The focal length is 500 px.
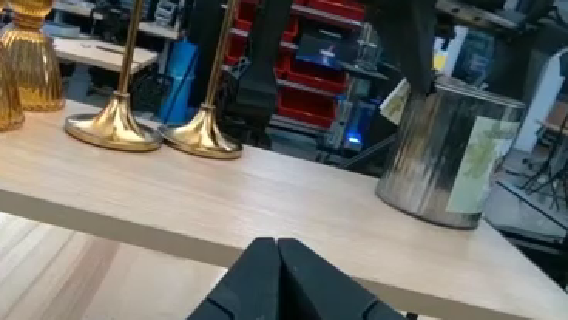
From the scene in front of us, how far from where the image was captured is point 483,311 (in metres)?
0.249

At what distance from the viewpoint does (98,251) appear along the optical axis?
0.470 meters

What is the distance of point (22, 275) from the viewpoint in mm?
397

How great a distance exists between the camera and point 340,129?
15.510ft

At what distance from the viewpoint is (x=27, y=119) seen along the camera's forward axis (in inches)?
12.68

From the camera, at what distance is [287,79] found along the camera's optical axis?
15.963 feet

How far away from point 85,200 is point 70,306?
193 millimetres

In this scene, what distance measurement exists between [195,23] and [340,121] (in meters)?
1.708

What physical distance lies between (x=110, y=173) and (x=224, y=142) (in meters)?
0.114

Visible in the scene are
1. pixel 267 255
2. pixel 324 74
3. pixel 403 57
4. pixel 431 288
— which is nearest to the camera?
pixel 267 255

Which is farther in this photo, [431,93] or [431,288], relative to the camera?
[431,93]

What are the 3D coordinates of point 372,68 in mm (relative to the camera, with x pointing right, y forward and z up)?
(758, 4498, 792)

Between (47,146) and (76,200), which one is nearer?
(76,200)

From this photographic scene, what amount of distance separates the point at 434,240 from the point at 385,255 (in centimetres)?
6.4

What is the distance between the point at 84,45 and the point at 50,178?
88.03 inches

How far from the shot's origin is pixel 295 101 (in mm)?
4926

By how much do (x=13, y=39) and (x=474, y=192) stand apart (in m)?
0.337

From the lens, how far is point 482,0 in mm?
383

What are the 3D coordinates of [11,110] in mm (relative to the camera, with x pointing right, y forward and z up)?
(-170, 295, 31)

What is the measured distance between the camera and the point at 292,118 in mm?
4962

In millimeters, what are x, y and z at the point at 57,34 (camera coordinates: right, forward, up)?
(-1135, 2416, 628)

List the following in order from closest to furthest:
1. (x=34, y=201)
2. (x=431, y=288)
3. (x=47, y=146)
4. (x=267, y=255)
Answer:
1. (x=267, y=255)
2. (x=34, y=201)
3. (x=431, y=288)
4. (x=47, y=146)

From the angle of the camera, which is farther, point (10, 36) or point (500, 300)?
point (10, 36)
